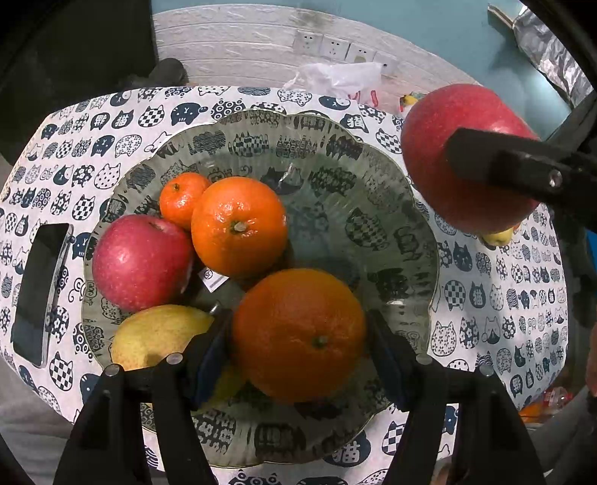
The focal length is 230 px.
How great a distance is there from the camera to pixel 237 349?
0.086 meters

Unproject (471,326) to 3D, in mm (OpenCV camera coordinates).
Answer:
(198, 93, 197)

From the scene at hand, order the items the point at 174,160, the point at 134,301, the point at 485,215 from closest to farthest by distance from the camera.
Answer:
the point at 485,215, the point at 134,301, the point at 174,160

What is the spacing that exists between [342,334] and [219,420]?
0.126 metres

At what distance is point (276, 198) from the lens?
146 mm

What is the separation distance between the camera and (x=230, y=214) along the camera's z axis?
125 millimetres

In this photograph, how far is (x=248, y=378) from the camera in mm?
85

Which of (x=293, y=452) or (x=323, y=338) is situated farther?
(x=293, y=452)

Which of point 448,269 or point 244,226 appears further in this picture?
point 448,269

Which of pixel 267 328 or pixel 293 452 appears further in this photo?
pixel 293 452

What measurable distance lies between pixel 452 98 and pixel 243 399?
210 millimetres

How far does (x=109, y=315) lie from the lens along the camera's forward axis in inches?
5.61

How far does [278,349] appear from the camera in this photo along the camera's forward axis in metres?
0.077

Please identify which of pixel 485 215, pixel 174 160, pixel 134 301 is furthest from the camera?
pixel 174 160

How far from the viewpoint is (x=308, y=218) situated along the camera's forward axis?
0.189 metres

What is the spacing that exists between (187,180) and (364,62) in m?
0.727

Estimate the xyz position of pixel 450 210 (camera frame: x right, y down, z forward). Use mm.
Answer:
(62, -14, 80)

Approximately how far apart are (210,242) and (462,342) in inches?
10.13

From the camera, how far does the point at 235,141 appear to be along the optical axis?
0.674ft

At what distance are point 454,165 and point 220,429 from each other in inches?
7.93

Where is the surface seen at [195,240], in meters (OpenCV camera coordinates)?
(-0.062, -0.001, 0.130)

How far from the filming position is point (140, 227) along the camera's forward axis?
11.9cm

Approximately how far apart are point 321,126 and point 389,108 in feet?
2.097
